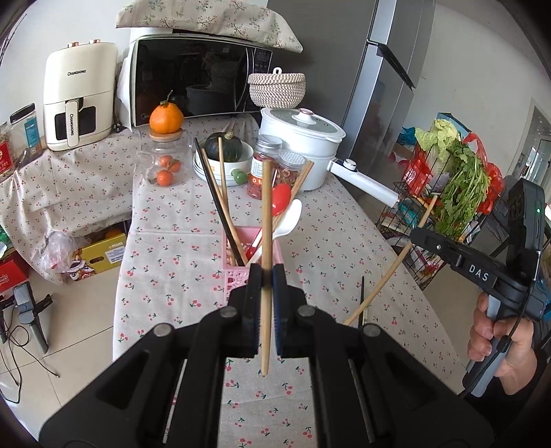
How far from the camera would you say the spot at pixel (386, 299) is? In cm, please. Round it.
~35 cm
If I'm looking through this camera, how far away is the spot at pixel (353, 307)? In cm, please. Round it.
~33 cm
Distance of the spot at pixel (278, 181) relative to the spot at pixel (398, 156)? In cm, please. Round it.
~248 cm
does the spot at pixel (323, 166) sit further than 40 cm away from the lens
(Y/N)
Y
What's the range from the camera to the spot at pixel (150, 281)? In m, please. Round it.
~0.30 m
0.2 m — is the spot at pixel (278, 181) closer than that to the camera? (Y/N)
N
